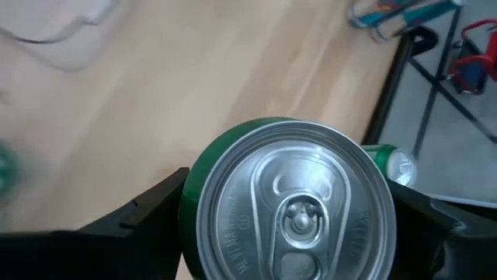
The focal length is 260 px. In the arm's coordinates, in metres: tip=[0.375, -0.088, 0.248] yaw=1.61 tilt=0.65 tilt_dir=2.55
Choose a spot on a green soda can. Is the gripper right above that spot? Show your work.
Green soda can: pixel (295, 210)
Where the gripper would land: (272, 183)
Offset right in the picture ≈ -0.013 m (as if seen from straight overhead; perspective puts the point's pixel right of the landing spot)
Offset up in the picture ≈ -0.006 m
Picture right, in the arm's axes = (cos(yaw), sin(yaw)) = (cos(1.61), sin(1.61)) = (-0.039, 0.999)
Picture up, in the arm's axes = (-sin(yaw), cos(yaw)) = (-0.999, -0.039)
Move = offset right × picture right + offset up × picture up = -0.013 × (-0.039, 0.999) + (-0.006) × (-0.999, -0.039) = (0.007, -0.013) m
Target = tip + move = (0.375, -0.088) + (0.007, -0.013) = (0.382, -0.101) m
Distance to move = √(0.007² + (-0.013)²) = 0.015 m
Lined up (within 0.02 m)? 0.015 < 0.02, so yes
